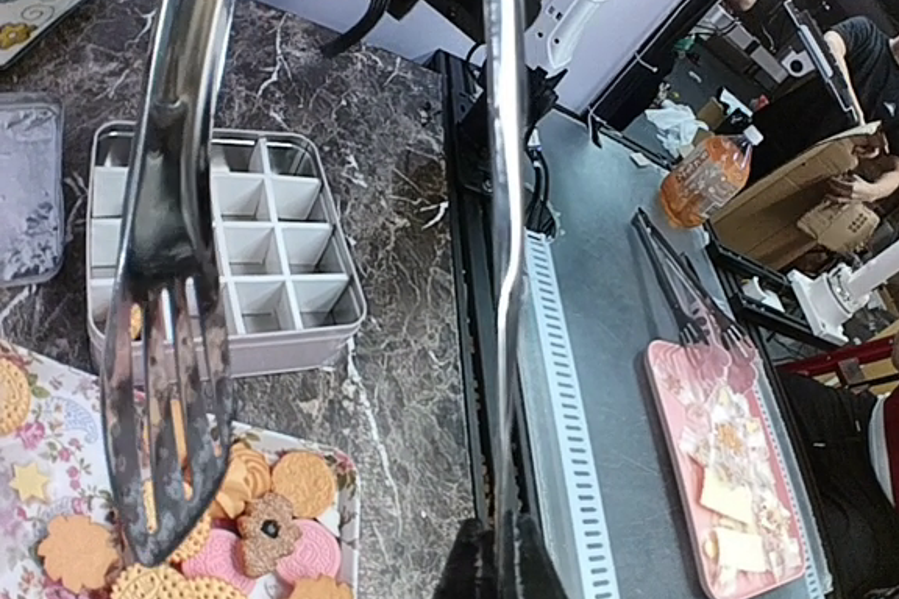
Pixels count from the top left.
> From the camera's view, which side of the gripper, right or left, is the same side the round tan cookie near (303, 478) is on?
Left
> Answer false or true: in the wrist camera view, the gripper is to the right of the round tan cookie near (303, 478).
True
